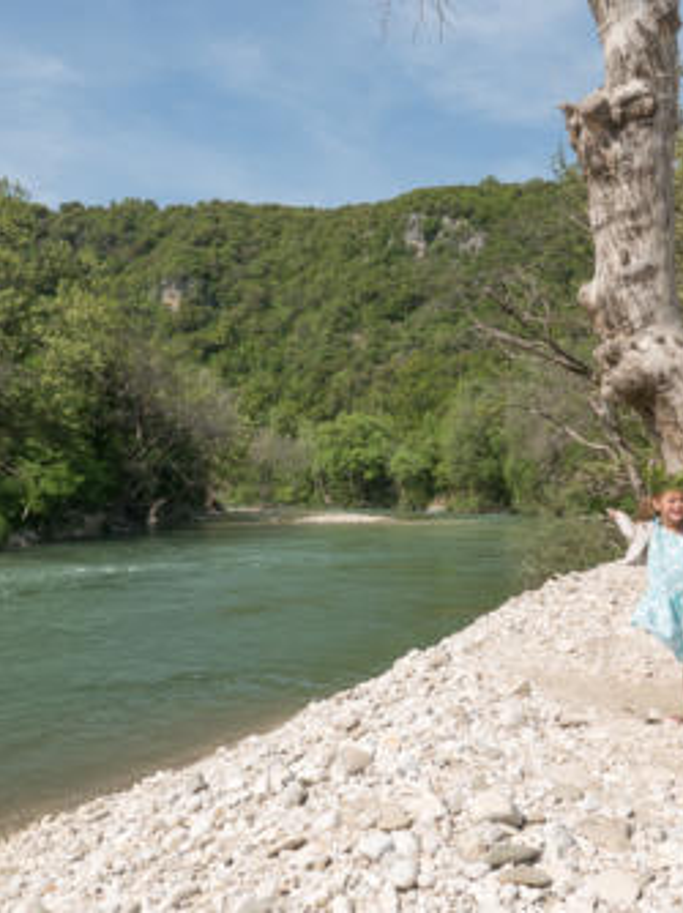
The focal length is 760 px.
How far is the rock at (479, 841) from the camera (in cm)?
294.1
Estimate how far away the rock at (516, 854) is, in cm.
280.1
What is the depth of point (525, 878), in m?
2.66
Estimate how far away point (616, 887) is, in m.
2.57
